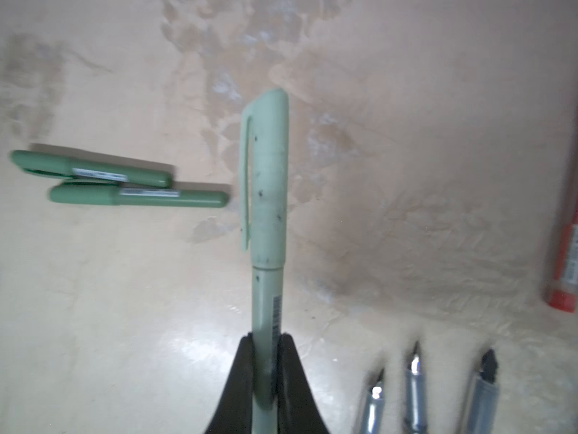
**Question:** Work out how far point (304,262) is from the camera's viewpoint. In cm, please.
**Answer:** Estimated at 14.8cm.

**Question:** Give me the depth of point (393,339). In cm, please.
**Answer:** Somewhere near 14.2cm.

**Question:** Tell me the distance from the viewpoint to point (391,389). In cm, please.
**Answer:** I'd estimate 14.2cm.

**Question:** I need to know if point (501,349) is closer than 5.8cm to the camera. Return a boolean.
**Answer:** false

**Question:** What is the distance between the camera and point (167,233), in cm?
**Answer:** Estimated at 16.1cm.

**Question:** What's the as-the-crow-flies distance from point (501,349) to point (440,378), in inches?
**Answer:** They're about 1.3in apart.

